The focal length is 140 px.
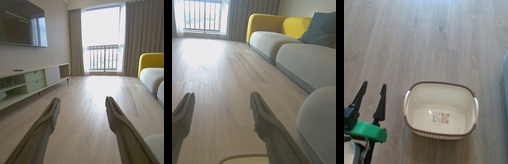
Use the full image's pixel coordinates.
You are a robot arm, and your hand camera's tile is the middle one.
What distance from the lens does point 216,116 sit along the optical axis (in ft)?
2.881

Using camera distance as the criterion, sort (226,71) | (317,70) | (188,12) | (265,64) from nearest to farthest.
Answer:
(317,70), (226,71), (265,64), (188,12)

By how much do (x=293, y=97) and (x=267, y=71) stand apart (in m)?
0.588

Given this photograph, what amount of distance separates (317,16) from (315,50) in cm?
67.2

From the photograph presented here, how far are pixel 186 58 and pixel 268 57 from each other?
112.5 cm

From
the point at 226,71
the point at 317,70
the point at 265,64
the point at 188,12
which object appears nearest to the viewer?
the point at 317,70

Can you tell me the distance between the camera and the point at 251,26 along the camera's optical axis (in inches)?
110.61

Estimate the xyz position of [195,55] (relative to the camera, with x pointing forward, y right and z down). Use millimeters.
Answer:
(1959, -852, -383)

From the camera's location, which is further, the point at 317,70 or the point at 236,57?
the point at 236,57

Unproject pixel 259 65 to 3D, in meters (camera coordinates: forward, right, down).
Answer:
(1.934, 0.067, -0.216)

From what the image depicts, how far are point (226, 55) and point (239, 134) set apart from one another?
5.199 ft

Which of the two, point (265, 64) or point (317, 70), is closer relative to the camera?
point (317, 70)

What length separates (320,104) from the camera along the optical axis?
0.649 meters

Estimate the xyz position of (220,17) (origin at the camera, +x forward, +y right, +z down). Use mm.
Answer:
(3400, -811, -1622)

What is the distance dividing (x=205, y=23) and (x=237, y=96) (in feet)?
9.534

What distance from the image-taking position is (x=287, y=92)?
54.03 inches

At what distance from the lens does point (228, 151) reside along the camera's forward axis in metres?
0.676

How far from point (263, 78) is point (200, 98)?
0.742 meters

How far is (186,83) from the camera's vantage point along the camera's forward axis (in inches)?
47.06

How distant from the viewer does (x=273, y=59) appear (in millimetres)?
1967

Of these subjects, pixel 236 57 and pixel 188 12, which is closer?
pixel 236 57

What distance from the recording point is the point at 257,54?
8.212ft

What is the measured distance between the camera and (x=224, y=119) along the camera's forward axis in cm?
87.0
